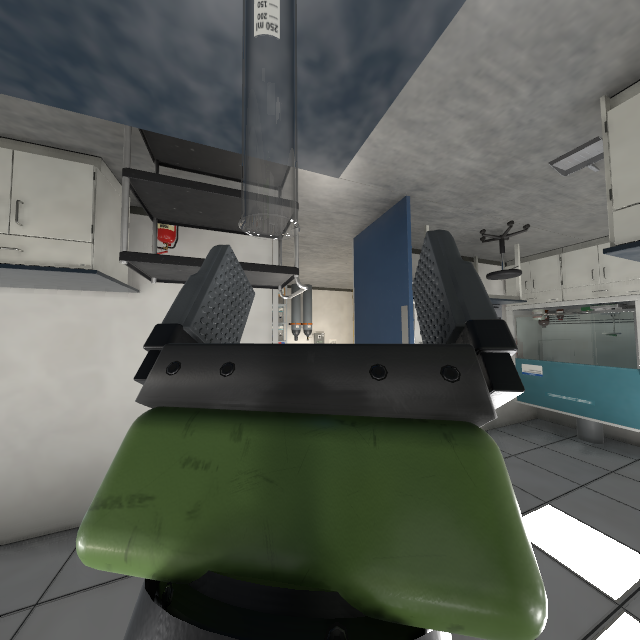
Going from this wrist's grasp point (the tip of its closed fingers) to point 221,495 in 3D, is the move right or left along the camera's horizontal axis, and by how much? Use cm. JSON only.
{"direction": "left", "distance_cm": 2.4}

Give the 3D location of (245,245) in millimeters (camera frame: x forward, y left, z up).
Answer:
(2507, 793, 793)

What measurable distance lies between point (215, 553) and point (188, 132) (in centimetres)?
58.7

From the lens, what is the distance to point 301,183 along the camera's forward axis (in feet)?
6.081

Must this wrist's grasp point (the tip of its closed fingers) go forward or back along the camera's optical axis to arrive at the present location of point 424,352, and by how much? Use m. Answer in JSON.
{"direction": "back", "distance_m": 0.064}

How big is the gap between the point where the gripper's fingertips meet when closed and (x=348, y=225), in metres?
2.687

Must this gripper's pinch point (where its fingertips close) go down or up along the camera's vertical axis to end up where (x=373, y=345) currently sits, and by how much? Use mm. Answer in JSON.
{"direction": "down", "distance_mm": 36}

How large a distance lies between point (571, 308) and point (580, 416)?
158.9 centimetres

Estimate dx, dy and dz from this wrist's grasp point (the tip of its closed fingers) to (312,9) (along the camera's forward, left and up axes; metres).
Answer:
(0.138, 0.012, 0.323)

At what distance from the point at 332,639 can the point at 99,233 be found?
2176 mm

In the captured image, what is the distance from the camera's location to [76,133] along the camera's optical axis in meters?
1.372

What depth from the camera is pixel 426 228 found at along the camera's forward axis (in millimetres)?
2596

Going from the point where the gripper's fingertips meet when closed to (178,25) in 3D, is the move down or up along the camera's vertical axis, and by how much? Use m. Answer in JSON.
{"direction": "up", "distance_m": 0.321}

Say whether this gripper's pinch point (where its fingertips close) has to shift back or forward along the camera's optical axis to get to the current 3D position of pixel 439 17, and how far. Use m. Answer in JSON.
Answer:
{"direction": "forward", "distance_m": 0.146}

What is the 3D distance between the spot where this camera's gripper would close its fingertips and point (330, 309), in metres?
6.165

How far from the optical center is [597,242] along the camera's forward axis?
9.904 ft

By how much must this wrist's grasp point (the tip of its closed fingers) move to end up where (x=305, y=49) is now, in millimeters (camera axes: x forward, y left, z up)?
(176, 22, 321)

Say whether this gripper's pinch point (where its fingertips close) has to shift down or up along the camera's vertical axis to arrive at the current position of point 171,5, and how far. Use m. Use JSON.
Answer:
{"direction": "up", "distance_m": 0.321}

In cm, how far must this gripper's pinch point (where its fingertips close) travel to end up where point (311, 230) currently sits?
277.9

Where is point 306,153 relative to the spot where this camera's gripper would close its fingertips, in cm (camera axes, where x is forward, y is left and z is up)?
(35.4, 3.1, 31.2)
